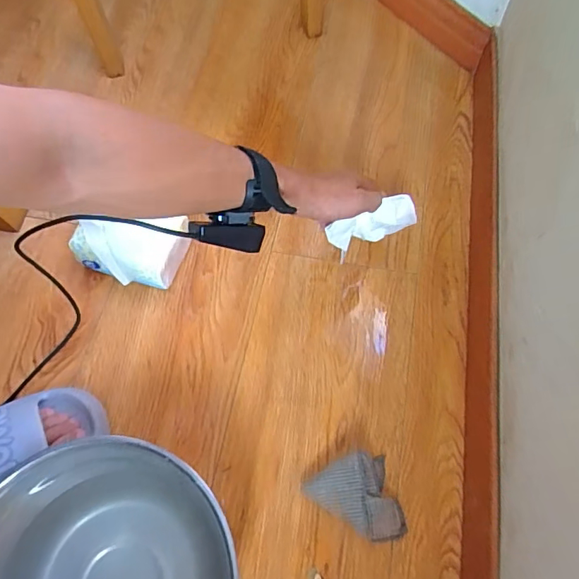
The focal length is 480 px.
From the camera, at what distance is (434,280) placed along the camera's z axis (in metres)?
0.613

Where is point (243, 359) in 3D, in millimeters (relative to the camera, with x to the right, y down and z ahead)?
(-55, 84, 577)

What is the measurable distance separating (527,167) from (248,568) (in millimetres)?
548

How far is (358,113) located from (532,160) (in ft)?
0.916

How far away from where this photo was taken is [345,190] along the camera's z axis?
0.491 meters

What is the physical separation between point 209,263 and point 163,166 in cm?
29.2

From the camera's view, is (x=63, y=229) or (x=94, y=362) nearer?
(x=94, y=362)

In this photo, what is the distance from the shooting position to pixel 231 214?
0.446m

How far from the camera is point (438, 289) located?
608 mm

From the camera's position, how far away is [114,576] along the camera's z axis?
470mm

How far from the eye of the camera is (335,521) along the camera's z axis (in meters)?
0.495

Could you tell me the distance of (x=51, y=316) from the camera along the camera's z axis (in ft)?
2.027

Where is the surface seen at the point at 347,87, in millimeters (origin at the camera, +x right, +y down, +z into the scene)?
(94, -331, 786)

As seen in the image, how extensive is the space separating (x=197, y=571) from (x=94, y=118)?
1.355 ft

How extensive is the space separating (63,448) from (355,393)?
30.8 centimetres

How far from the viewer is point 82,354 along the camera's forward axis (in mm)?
591

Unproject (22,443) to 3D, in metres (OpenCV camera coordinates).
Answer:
(-0.273, 0.157, 0.492)

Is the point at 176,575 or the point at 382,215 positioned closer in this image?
the point at 176,575

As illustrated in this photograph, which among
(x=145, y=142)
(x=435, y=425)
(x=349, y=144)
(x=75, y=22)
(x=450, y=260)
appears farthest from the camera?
(x=75, y=22)

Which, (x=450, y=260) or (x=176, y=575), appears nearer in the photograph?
(x=176, y=575)

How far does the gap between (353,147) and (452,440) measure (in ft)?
1.399

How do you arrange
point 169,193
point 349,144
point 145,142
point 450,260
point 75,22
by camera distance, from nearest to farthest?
point 145,142 < point 169,193 < point 450,260 < point 349,144 < point 75,22

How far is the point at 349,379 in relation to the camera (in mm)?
564
